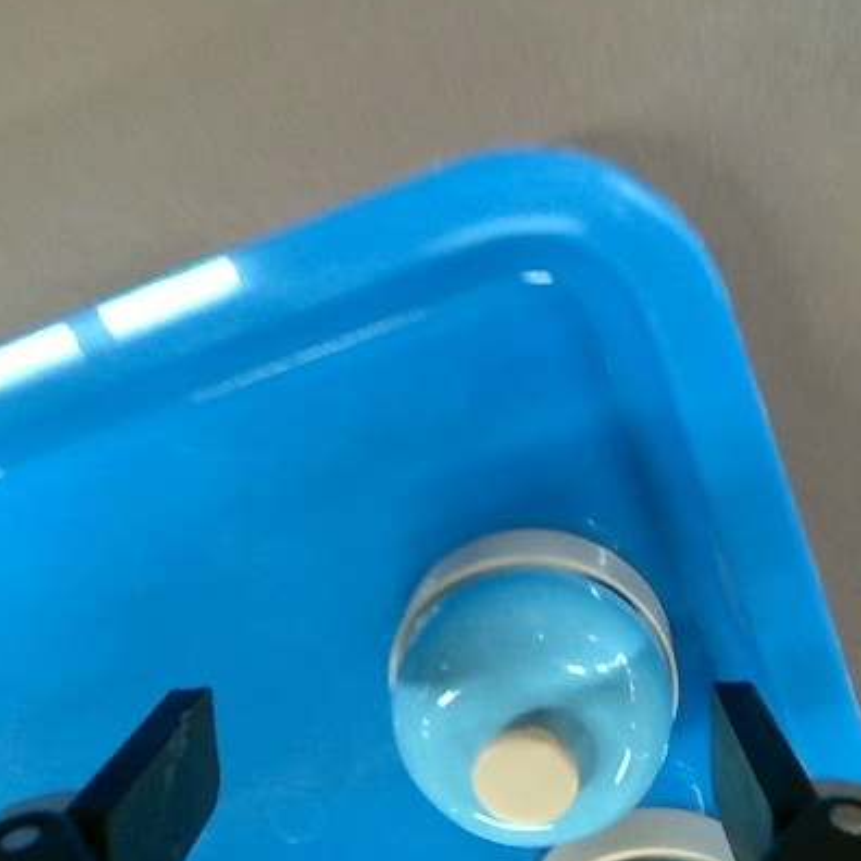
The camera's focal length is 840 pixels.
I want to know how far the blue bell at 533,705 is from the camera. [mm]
I'd estimate 158 millimetres.
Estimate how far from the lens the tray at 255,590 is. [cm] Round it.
Maybe 20 centimetres.
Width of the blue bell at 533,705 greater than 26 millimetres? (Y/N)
Y
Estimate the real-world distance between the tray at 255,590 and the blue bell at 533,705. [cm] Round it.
That's roughly 8 centimetres.
